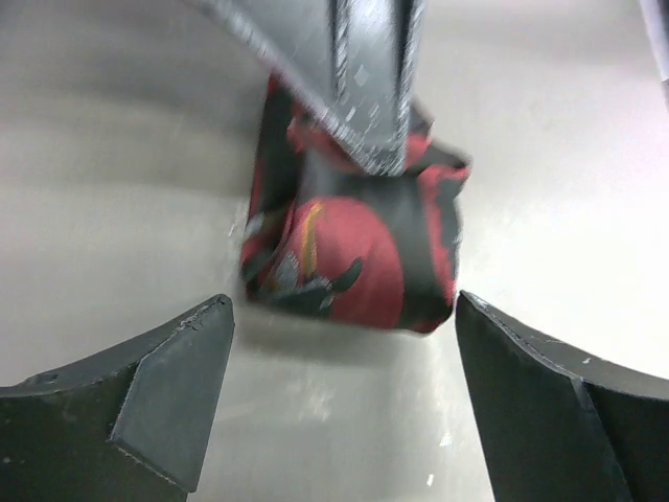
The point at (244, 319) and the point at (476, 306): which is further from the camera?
point at (244, 319)
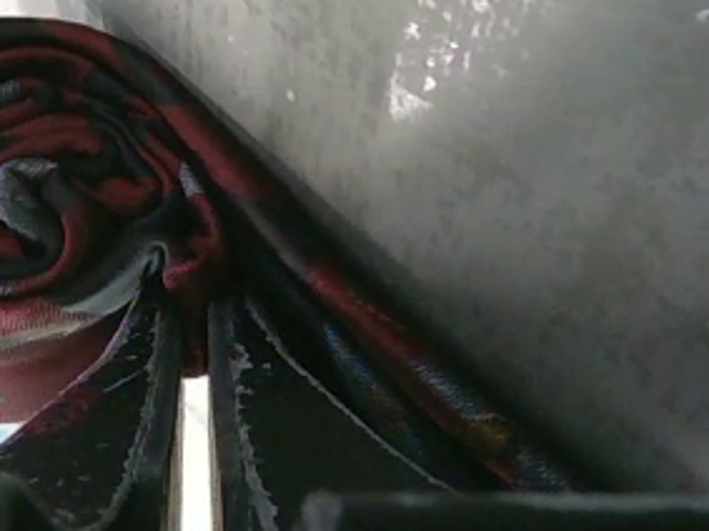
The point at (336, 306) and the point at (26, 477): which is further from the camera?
point at (336, 306)
